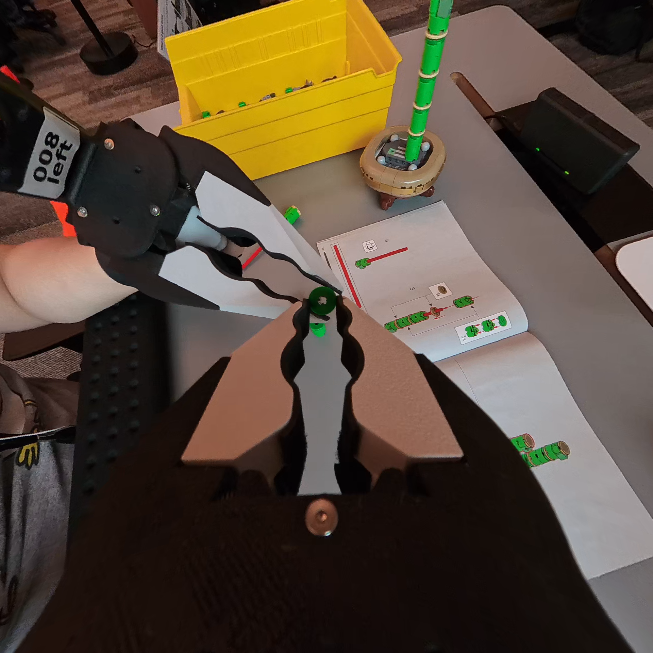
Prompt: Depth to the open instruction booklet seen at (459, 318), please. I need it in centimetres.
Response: about 28.9 centimetres

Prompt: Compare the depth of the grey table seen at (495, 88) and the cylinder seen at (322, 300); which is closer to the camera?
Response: the cylinder

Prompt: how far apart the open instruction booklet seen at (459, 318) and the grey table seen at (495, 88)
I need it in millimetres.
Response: about 411 millimetres

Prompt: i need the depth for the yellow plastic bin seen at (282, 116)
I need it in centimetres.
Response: about 33.9 centimetres

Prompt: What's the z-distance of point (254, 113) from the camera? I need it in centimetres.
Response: about 32.5 centimetres

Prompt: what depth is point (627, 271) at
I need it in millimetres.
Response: about 296 millimetres

